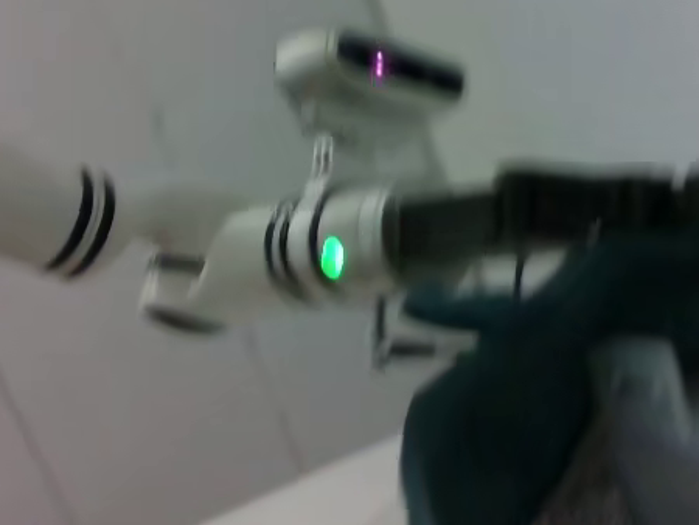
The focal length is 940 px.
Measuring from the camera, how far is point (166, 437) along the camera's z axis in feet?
5.002

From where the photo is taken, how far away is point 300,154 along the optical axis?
147.9 cm

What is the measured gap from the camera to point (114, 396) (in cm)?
150.3

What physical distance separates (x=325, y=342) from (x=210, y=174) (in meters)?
0.324

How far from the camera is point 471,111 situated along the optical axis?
3.955 ft

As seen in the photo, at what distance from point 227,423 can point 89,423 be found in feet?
0.689

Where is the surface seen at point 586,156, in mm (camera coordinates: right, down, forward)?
(240, -108, 940)

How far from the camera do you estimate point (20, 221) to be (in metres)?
0.462

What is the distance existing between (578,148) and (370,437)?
2.491 feet

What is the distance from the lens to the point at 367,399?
1551 mm

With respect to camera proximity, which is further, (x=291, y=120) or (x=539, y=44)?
(x=291, y=120)

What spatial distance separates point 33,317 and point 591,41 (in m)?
0.978

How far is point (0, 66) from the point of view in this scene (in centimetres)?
141.1

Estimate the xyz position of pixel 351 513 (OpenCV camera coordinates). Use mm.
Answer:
(2, 195, 740)

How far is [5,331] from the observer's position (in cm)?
146.6

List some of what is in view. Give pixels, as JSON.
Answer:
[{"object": "bag", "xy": [522, 393]}]

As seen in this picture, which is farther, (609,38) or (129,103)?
(129,103)

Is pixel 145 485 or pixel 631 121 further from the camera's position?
pixel 145 485
